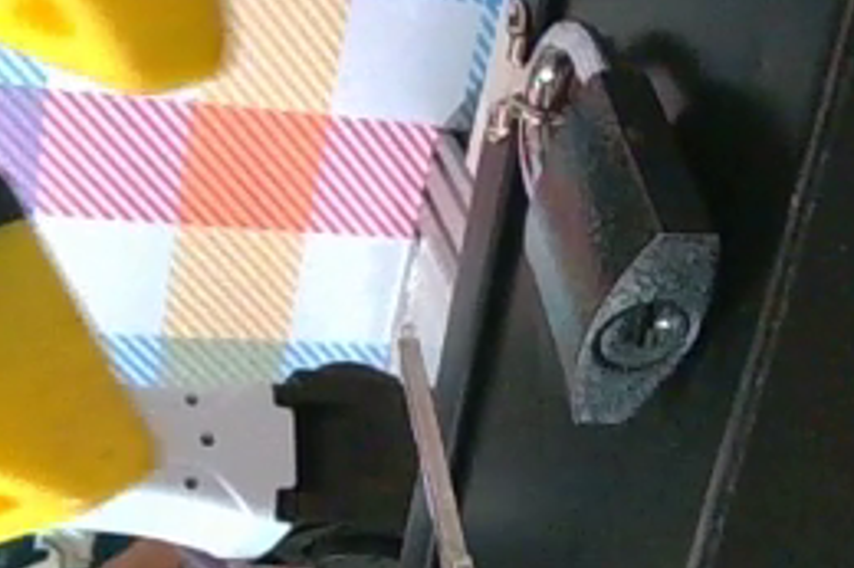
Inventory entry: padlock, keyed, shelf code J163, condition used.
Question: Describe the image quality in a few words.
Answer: Slightly blurry and low resolution.

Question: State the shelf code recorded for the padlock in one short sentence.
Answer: The padlock's shelf code is J163.

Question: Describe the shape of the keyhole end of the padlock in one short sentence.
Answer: It is a flat, elongated face with angled corners and a round lock cylinder set in it.

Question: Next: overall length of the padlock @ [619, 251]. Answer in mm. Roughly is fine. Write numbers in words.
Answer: fifty millimetres

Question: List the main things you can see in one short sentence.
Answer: A padlock, a colourful checked cloth or sheet, a dark surface and yellow gripper fingers are in view.

